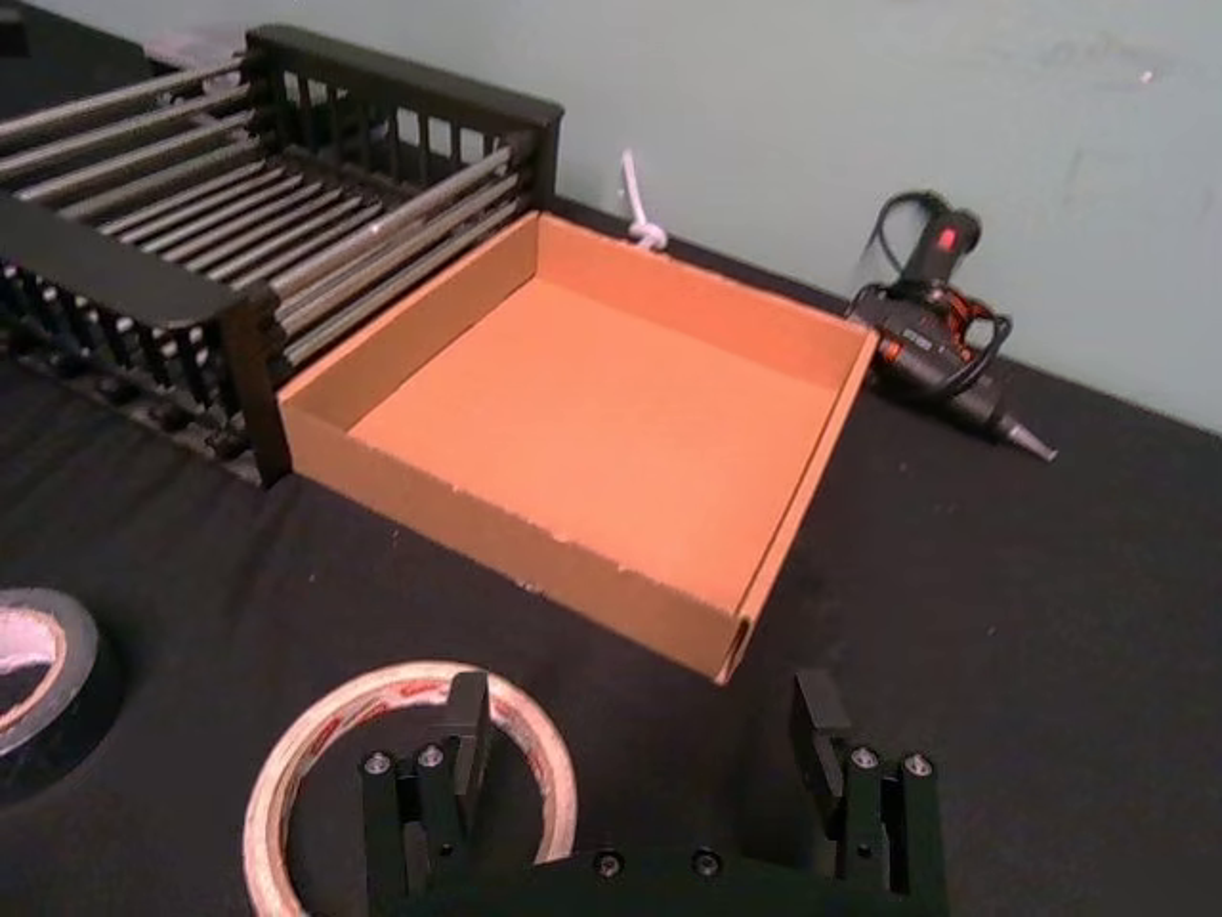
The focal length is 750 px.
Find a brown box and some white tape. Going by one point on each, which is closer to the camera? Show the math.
Brown box: at (604, 419), depth ≈ 35.8 cm
White tape: at (413, 682), depth ≈ 24.6 cm
Comparison: 24.6 < 35.8
Closer to the camera: white tape
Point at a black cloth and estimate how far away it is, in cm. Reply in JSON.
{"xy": [1012, 616], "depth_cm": 30.1}
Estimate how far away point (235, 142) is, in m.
0.471
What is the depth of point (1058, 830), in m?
0.239
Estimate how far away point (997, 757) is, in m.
0.255
